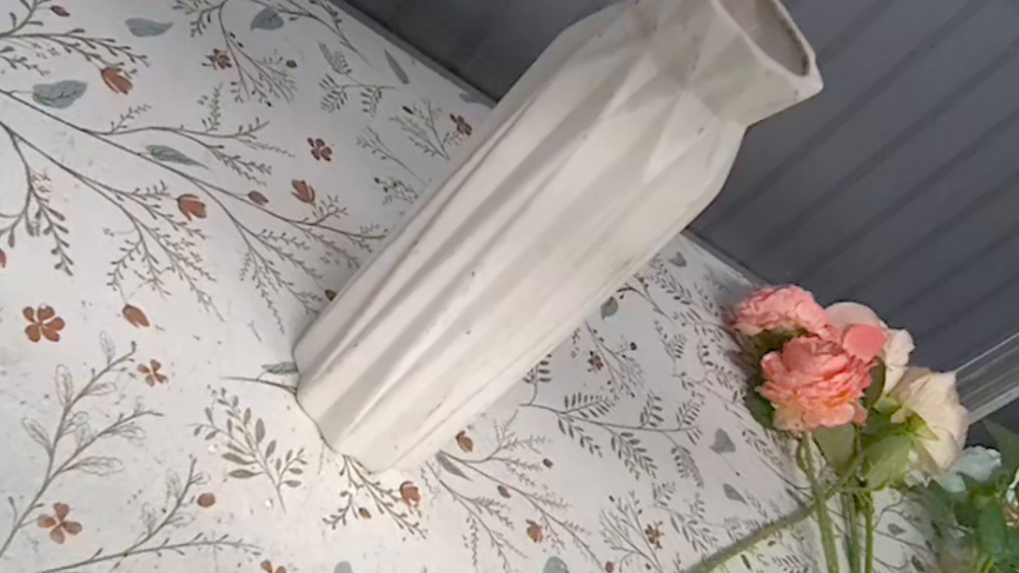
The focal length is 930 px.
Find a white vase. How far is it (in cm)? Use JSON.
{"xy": [536, 227], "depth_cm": 33.2}
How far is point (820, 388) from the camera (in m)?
0.655
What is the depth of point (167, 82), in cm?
48.2
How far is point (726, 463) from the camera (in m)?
0.629
